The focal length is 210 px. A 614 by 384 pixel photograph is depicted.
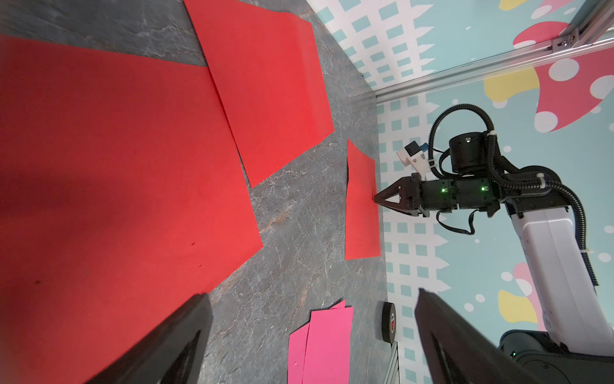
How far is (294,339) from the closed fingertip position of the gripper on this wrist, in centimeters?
17.8

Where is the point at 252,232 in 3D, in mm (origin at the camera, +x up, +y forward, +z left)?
(-39, 193, 52)

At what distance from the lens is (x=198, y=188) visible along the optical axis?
153 mm

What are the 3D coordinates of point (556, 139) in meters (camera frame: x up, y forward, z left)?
(0.101, 0.494, -0.570)

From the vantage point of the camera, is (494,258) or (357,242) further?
(494,258)

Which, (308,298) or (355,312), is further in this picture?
(355,312)

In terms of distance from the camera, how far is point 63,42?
101 mm

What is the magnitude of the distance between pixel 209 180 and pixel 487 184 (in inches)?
16.87

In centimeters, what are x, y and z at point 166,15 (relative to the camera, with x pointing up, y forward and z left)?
(10.5, 14.0, 9.5)

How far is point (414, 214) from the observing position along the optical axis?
16.90 inches

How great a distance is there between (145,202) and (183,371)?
0.087 metres

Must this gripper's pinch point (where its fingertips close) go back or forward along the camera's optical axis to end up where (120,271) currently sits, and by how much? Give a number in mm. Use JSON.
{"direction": "forward", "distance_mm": 18}

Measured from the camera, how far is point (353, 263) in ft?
1.316

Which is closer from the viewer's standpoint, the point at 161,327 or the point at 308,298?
the point at 161,327

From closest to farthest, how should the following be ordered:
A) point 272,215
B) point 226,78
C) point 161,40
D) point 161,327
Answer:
1. point 161,327
2. point 161,40
3. point 226,78
4. point 272,215

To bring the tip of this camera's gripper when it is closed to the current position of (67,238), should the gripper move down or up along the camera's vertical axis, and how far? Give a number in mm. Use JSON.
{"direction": "up", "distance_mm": 28}

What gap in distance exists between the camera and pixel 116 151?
0.378 ft

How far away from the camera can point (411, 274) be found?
25.63 inches

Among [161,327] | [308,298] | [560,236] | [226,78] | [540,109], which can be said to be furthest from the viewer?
[540,109]

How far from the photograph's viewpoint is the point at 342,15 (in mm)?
385

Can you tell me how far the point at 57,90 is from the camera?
9.8 cm

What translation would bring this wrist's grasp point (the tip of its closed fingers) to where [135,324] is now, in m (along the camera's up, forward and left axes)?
(-0.020, 0.023, 0.096)

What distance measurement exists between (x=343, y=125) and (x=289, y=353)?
0.330 meters

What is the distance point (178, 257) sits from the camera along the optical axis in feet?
0.455

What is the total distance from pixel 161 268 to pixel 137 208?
0.036 m

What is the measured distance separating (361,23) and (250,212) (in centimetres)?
40.5

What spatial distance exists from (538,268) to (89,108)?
1.721 ft
